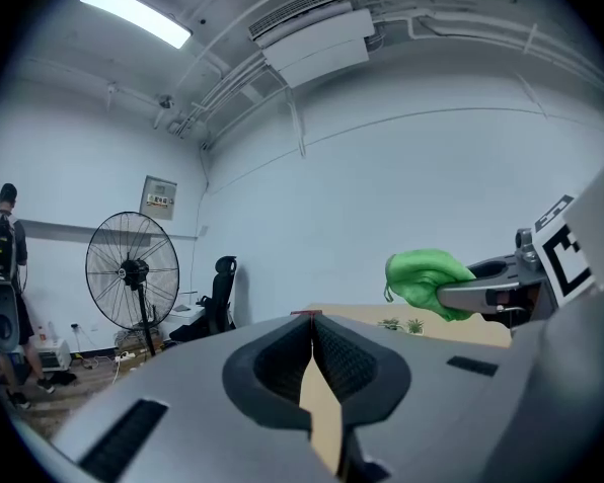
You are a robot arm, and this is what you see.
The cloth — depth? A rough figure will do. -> 16 cm
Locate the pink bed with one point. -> I'd need a view that shows the pink bed, and this one doesn't.
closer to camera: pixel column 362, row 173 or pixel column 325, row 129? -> pixel column 362, row 173
